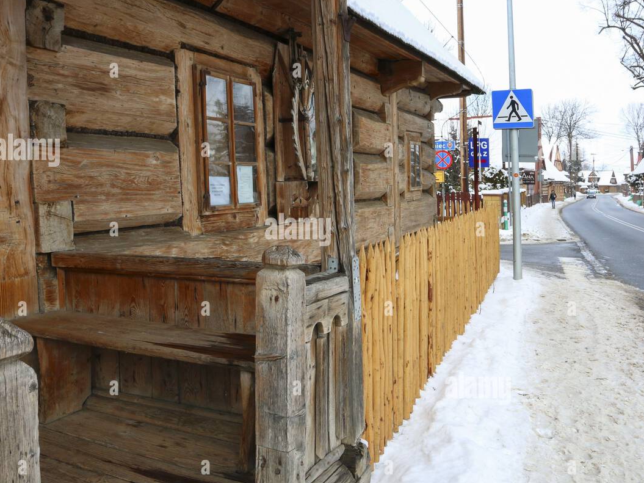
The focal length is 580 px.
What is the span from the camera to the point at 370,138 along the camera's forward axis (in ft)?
25.0

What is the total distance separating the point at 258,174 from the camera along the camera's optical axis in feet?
17.8

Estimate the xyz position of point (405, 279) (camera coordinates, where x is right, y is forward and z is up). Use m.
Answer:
(0.70, 4.97, -0.33)

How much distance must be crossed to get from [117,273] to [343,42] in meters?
1.86

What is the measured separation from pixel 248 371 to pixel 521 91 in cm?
1031

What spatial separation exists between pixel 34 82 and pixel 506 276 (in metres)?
10.8

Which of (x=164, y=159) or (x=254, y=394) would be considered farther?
(x=164, y=159)

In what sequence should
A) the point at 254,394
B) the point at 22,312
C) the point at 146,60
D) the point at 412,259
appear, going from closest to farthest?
the point at 254,394, the point at 22,312, the point at 146,60, the point at 412,259

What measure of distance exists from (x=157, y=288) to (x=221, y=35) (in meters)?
2.51

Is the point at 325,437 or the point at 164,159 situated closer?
the point at 325,437

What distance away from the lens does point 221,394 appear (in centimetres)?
346

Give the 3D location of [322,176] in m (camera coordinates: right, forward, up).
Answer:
(0.00, 3.28, 0.36)

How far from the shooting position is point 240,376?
271 centimetres

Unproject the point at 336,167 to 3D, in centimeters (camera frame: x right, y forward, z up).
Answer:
(8, 328, 42)

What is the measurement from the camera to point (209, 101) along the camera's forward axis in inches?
188

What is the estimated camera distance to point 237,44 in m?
5.06

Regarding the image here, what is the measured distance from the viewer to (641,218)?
33769 mm

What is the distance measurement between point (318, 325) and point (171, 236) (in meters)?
1.86

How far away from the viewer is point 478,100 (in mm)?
68238

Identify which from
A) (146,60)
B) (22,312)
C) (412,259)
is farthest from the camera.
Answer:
(412,259)

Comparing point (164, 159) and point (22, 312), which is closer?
point (22, 312)

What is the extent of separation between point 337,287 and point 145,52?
2.37 metres

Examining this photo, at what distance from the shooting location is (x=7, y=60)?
3174 millimetres
